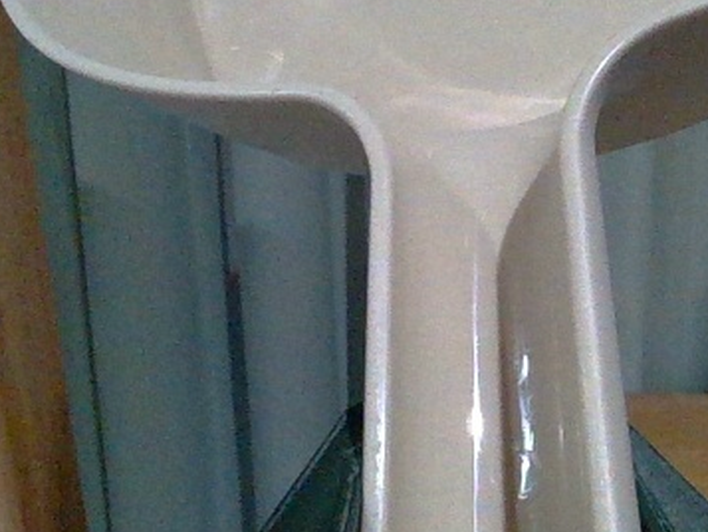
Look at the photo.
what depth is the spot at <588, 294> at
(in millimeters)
Close to 81 millimeters.
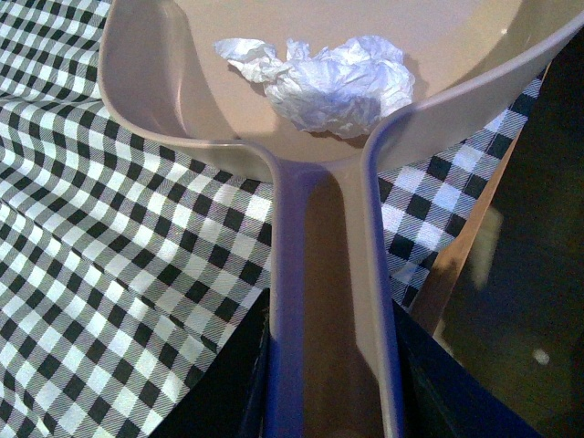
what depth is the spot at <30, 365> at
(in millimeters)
Close to 207 millimeters.
